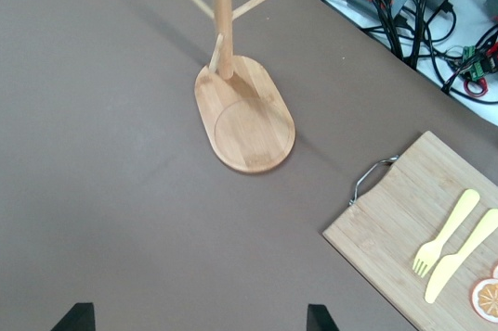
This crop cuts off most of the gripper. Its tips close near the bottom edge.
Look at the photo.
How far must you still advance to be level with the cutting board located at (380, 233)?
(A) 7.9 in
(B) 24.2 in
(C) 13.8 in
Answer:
C
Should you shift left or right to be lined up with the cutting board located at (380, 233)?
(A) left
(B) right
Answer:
B
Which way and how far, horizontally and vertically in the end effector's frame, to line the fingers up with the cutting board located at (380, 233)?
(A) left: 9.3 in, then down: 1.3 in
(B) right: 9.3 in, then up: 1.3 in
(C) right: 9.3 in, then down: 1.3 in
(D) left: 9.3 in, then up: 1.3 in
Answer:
C
